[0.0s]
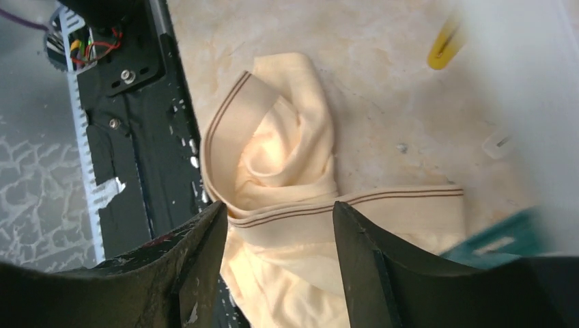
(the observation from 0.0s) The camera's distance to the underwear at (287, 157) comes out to 22.0 centimeters.
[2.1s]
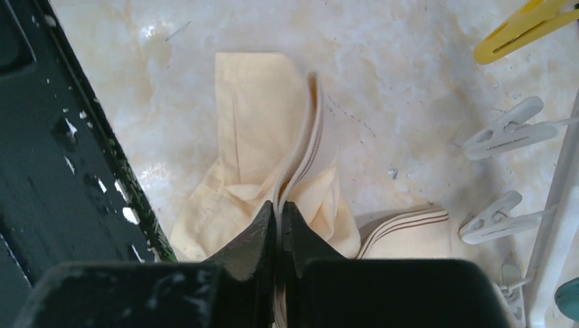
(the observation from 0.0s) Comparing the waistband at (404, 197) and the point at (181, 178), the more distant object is the point at (181, 178).
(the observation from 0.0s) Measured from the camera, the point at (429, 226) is 22.0 centimeters away.
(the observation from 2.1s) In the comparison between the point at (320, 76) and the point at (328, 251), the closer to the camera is the point at (328, 251).
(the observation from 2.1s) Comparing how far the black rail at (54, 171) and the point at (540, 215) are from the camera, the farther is the point at (540, 215).
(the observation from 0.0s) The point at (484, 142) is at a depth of 22.1 centimeters.
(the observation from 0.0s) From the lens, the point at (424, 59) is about 24.1 centimeters away.
